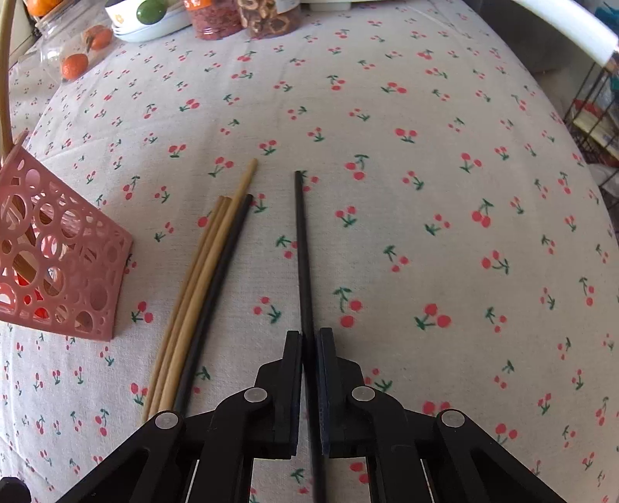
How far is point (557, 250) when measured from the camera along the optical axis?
0.124 m

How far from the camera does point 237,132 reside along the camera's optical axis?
16.8 cm

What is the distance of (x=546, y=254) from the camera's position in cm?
12.5

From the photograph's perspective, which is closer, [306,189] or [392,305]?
[392,305]

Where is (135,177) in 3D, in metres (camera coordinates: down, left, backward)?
(-0.057, 0.121, -0.166)

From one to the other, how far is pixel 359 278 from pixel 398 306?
2.3 cm

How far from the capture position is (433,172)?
147 millimetres

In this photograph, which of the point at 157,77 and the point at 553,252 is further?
the point at 157,77

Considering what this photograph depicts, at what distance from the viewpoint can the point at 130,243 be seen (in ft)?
0.491

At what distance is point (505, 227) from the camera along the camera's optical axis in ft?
0.436

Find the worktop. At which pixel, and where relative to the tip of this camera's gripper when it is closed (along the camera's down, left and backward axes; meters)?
(426, 154), offset (-0.098, -0.066, -0.022)

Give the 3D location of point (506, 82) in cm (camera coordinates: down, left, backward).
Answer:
(-15.4, -16.8, -16.8)

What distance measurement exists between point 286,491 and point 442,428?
0.296 ft

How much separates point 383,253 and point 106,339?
0.519 ft

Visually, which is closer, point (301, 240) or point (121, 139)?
point (301, 240)

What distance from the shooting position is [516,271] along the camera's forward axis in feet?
0.409

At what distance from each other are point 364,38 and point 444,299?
0.726 feet

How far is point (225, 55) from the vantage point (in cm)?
19.8
